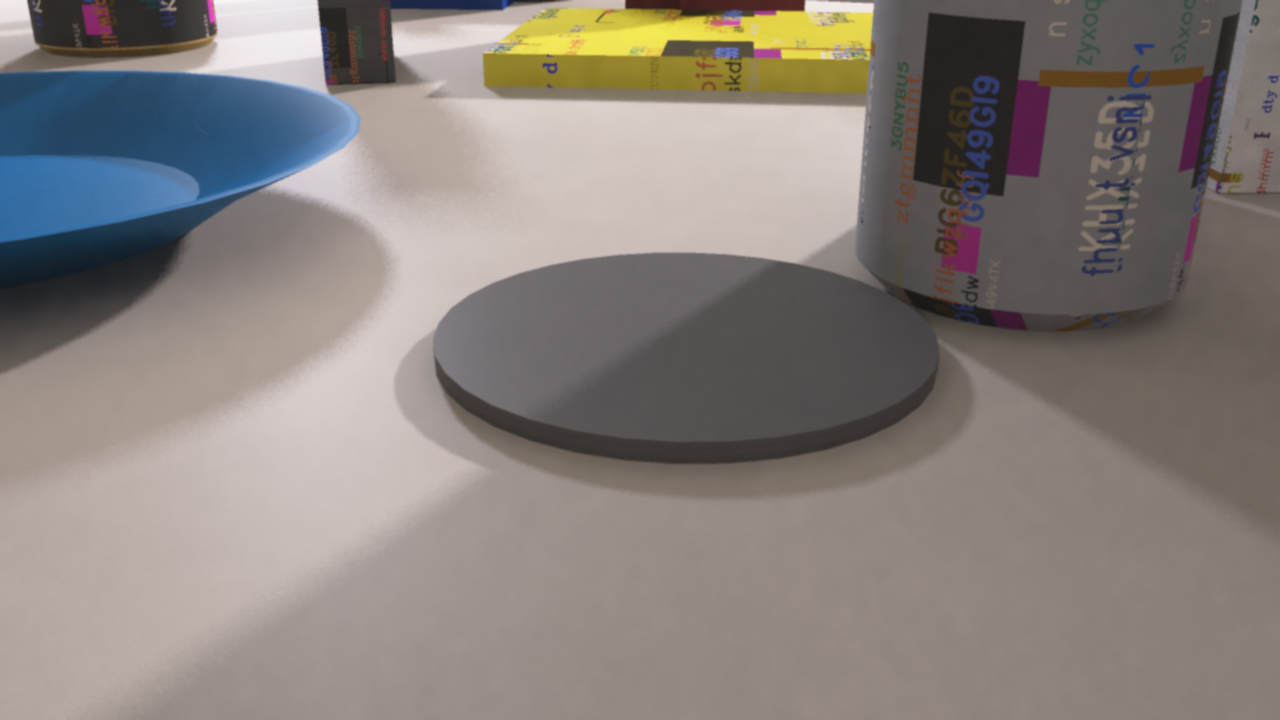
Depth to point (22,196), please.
approx. 32.4 cm
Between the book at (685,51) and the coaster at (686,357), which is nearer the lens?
the coaster
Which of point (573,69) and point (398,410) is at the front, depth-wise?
point (398,410)
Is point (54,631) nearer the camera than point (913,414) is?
yes
